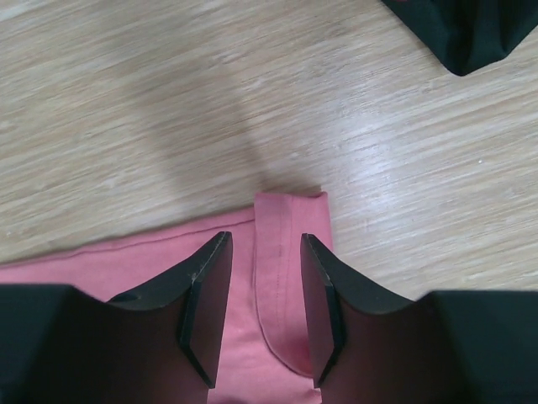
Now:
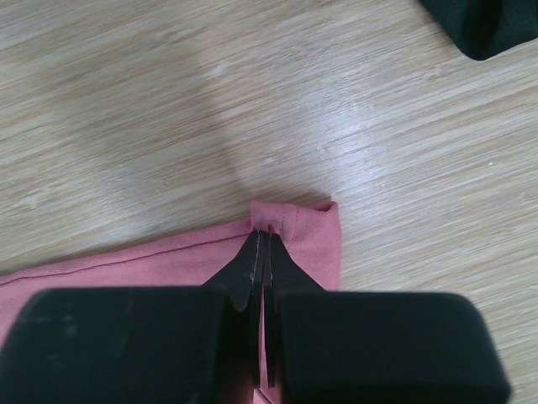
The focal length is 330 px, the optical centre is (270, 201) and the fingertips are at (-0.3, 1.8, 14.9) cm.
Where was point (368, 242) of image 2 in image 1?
[376, 226]
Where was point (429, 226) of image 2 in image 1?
[429, 214]
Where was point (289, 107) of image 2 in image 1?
[311, 112]
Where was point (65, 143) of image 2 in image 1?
[139, 138]
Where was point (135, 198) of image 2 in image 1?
[188, 182]
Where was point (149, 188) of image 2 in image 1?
[199, 175]
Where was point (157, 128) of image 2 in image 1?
[208, 127]
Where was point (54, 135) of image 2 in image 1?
[132, 132]
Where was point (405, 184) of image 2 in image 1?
[406, 177]
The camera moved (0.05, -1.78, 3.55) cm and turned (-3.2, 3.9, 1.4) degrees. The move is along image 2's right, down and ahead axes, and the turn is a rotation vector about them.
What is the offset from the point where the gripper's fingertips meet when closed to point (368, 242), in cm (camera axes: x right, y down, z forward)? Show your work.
In image 1: (376, 226)
Lens distortion: small
With the camera's turn undone = (376, 226) rotated by (3.2, -3.9, -1.4) degrees = (352, 205)
Disparity in y = 205 - 242 = -37 px
Pixels from centre = 205 - 201 = 4 px
Depth = (focal length × move down - pixels from centre × move ahead) / disparity = (330 × (-1.78) - 4 × 3.55) / (-37) = (-587.4 - 14.2) / (-37) = -601.6 / (-37) = 16.3 cm
Right of the camera = (x - centre x) × depth / focal length = (368 - 270) × 16.3 / 330 = 4.8 cm
Down from the camera = (y - centre y) × depth / focal length = (242 - 201) × 16.3 / 330 = 2.0 cm
Offset = (right, down, depth) - fingertips = (4.8, 2.0, 16.3) - (-0.3, 1.8, 14.9) = (5.1, 0.2, 1.4) cm
Would the fingertips close on that exact spot? no
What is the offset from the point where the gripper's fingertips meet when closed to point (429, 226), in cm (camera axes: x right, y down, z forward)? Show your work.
In image 1: (429, 214)
Lens distortion: small
With the camera's turn undone = (429, 214) rotated by (3.2, -3.9, -1.4) degrees = (402, 192)
Disparity in y = 192 - 226 = -34 px
Pixels from centre = 192 - 201 = -9 px
Depth = (focal length × move down - pixels from centre × move ahead) / disparity = (330 × (-1.78) - (-9) × 3.55) / (-34) = (-587.4 - (-31.95)) / (-34) = -555.45 / (-34) = 16.3 cm
Right of the camera = (x - centre x) × depth / focal length = (429 - 270) × 16.3 / 330 = 7.9 cm
Down from the camera = (y - centre y) × depth / focal length = (226 - 201) × 16.3 / 330 = 1.2 cm
Offset = (right, down, depth) - fingertips = (7.9, 1.2, 16.3) - (-0.3, 1.8, 14.9) = (8.2, -0.6, 1.4) cm
Would the fingertips close on that exact spot? no
